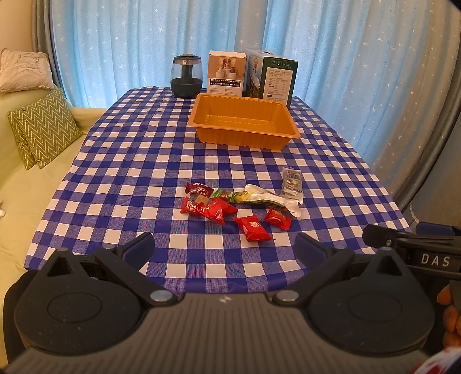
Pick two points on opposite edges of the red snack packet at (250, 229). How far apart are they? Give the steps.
Real span ≈ 3.1 cm
Edge pixels: (244, 235), (260, 223)
Span in pixels = √((260 - 244)² + (235 - 223)²) = 20 px
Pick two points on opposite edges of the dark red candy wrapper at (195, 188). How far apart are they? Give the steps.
Real span ≈ 5.2 cm
Edge pixels: (185, 187), (213, 191)
Span in pixels = √((213 - 185)² + (191 - 187)²) = 28 px
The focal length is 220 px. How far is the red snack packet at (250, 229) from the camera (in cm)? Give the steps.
Depth = focal length × real span / span in pixels = 220 × 3.1 / 20 = 34.1 cm
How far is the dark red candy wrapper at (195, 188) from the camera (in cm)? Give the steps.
Depth = focal length × real span / span in pixels = 220 × 5.2 / 28 = 40.9 cm
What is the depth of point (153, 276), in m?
0.274
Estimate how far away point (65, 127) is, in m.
1.002
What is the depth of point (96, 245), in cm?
29.4
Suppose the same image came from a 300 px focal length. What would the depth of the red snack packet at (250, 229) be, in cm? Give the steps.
Depth = focal length × real span / span in pixels = 300 × 3.1 / 20 = 46.5 cm
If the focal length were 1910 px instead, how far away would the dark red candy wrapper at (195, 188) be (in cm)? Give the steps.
Depth = focal length × real span / span in pixels = 1910 × 5.2 / 28 = 354.7 cm
